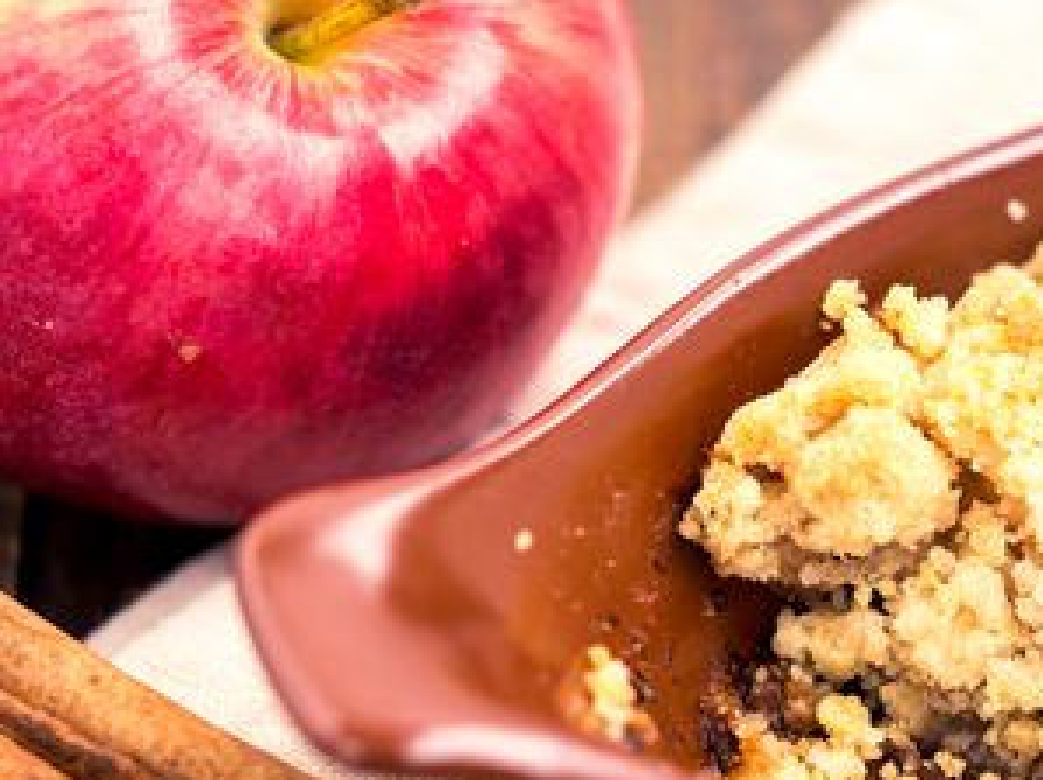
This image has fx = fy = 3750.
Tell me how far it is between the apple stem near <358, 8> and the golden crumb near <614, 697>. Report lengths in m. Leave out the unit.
0.101
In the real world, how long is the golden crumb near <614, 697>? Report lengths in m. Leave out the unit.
0.010
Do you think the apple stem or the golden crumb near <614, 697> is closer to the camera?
golden crumb
